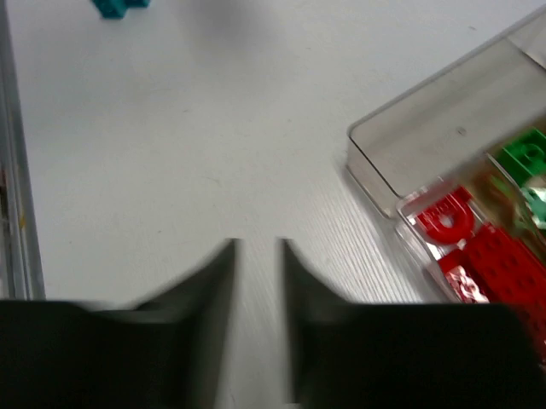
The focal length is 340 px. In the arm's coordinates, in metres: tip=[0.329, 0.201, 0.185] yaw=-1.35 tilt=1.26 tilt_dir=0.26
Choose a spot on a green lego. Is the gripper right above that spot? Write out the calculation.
Green lego: at (522, 158)
Going straight down, the gripper lands at: (289, 293)
Error right in the image ≈ 0.188 m
Error up in the image ≈ 0.094 m
Image right, in the arm's axes = (cos(yaw), sin(yaw)) = (cos(-1.35), sin(-1.35)) = (0.219, -0.976)
Image up, in the arm's axes = (-sin(yaw), cos(yaw)) = (0.976, 0.219)
Move = error right * image right + error up * image up = 0.188 * (0.219, -0.976) + 0.094 * (0.976, 0.219) = (0.133, -0.163) m
New position = tip + move = (0.329, 0.201) + (0.133, -0.163) = (0.462, 0.038) m
Length of the move = sqrt(0.133^2 + (-0.163)^2) = 0.210 m
Lined up (within 0.02 m)? 0.210 >= 0.02, so no
